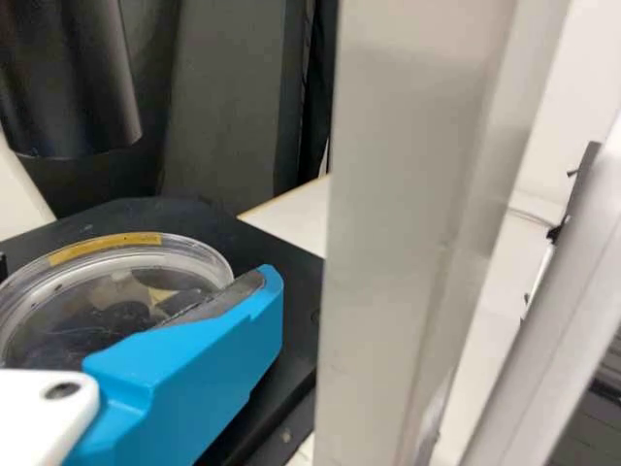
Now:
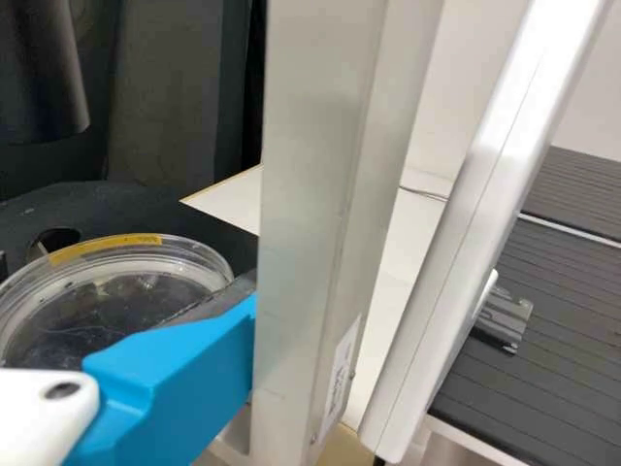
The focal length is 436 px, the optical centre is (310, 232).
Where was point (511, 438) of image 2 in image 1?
out of view
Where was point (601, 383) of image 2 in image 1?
out of view
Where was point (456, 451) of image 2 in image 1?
out of view
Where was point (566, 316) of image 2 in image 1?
out of view
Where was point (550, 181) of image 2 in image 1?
out of view
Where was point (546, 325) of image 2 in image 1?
out of view
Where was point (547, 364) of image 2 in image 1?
out of view
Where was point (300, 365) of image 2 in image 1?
[378, 432]
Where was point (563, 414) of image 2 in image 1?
out of view
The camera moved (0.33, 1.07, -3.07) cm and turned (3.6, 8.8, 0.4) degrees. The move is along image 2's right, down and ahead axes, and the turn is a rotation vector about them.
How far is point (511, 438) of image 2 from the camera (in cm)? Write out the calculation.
Match in image 1: out of view, so can't triangulate
Depth by eye: about 18.7 cm
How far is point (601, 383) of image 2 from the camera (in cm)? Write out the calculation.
Match in image 1: out of view, so can't triangulate
Depth by eye: about 22.2 cm
